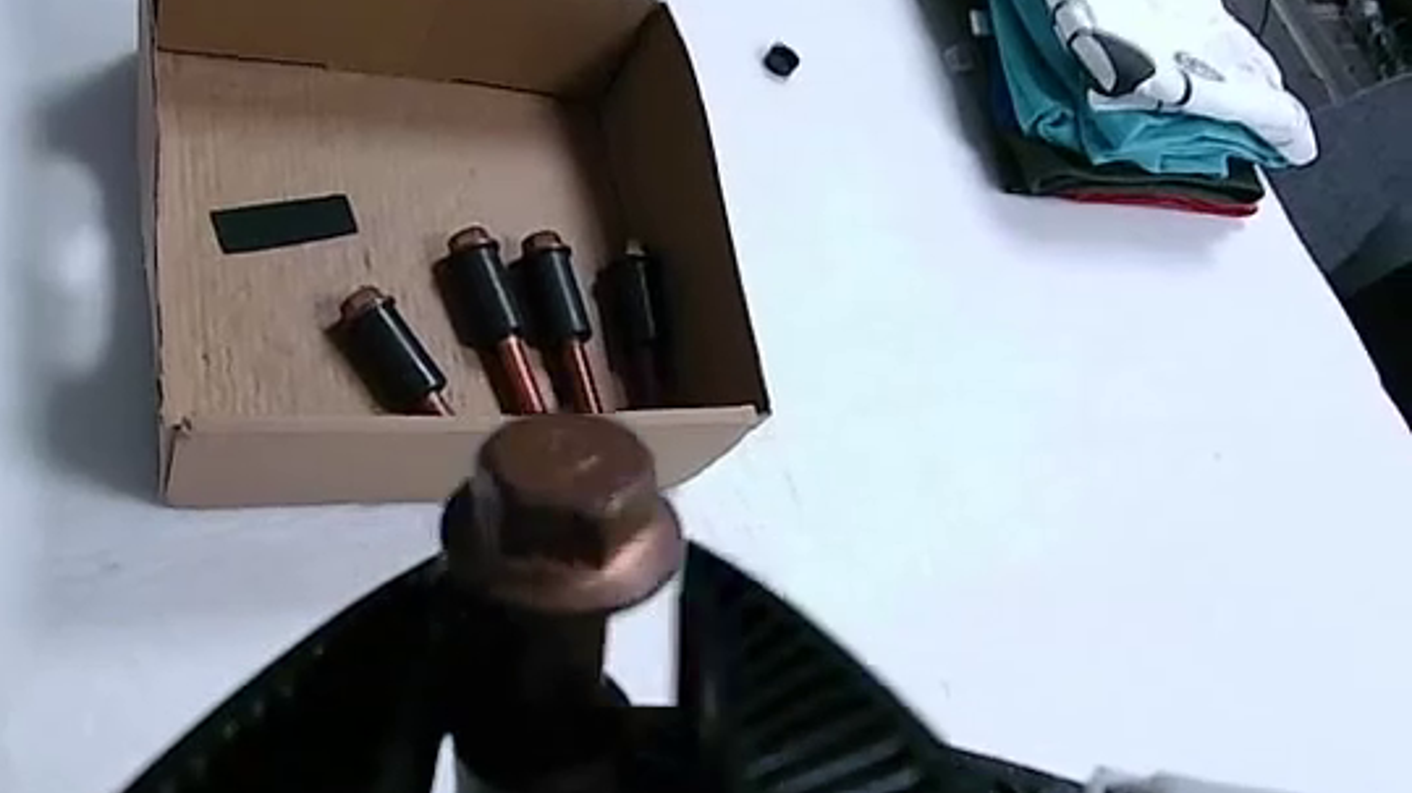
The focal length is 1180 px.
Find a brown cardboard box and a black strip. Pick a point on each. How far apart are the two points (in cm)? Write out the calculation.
Brown cardboard box: pixel (454, 92), depth ≈ 49.7 cm
Black strip: pixel (255, 229), depth ≈ 43.5 cm
Gap in the image plane ≈ 9.4 cm
Depth gap = 49.7 - 43.5 = 6.2 cm
Straight-line distance = √(gap in the image plane² + depth gap²) = √(9.4² + 6.2²) = 11.3 cm
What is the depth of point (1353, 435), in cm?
61.4
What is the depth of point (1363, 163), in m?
1.467
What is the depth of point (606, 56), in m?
0.497
